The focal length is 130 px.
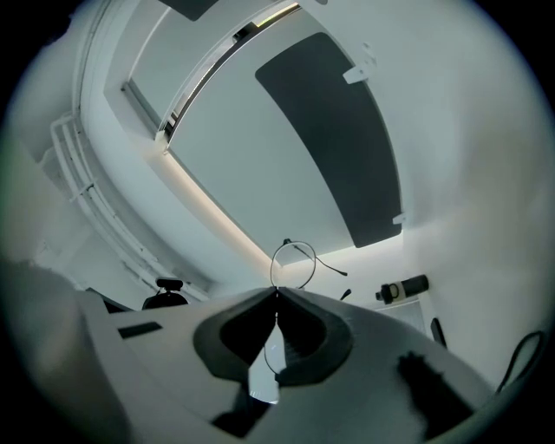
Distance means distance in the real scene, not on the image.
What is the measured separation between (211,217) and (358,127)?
3.238ft

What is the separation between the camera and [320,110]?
297mm

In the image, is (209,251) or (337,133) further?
(209,251)

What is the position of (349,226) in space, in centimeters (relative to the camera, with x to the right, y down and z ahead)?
(31.3, 2.3, 55.0)

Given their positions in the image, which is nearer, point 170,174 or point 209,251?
point 170,174

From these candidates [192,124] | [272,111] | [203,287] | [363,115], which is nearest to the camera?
[363,115]

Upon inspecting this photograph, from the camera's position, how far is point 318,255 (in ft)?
3.31

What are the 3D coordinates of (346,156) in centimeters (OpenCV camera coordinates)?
(21.5, -20.9, 37.0)

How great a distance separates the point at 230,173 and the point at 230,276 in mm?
1132

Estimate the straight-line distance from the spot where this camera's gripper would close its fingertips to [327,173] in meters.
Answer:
0.42

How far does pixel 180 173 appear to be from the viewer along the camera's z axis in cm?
77.6

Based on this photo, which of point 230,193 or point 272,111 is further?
point 230,193

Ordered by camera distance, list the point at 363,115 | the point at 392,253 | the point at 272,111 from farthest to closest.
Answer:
the point at 392,253 > the point at 272,111 > the point at 363,115

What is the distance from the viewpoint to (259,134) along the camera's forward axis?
0.55 m

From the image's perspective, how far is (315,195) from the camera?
687 millimetres

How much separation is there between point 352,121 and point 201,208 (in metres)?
0.98

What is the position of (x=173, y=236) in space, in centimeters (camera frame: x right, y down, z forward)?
(-104.9, 14.5, 110.0)

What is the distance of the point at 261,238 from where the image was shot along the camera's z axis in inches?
40.12

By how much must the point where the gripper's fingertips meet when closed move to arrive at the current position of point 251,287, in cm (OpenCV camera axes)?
(-30.0, 66.2, 121.9)

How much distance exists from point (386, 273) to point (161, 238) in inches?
84.27

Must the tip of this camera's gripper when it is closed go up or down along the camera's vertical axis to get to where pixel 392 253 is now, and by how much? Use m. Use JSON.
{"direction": "down", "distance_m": 0.148}

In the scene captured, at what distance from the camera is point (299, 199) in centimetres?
72.3

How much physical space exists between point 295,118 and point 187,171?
0.79 m

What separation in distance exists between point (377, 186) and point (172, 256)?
2.32 m

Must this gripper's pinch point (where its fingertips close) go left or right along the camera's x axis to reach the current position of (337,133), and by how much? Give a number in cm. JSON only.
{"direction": "right", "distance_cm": 18.1}

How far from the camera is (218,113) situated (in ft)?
1.64

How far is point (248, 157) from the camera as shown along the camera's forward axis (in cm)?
62.8
